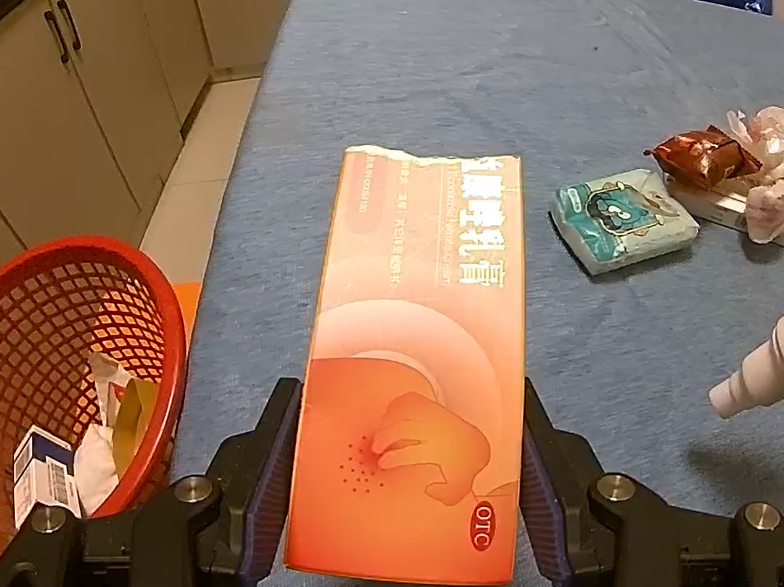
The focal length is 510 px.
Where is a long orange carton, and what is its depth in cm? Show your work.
Position in the image: (409, 426)
Edge pixels: (310, 357), (523, 374)
Size in the image = √((523 - 310)² + (374 - 357)²) = 214 px
Real size ≈ 4.5 cm
Distance = focal length × real size / size in the image = 510 × 4.5 / 214 = 10.7 cm
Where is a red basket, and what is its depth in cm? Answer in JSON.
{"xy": [6, 367], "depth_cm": 27.1}
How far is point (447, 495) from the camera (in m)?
0.09
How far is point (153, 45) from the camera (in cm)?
124.2
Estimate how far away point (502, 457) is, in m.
0.09
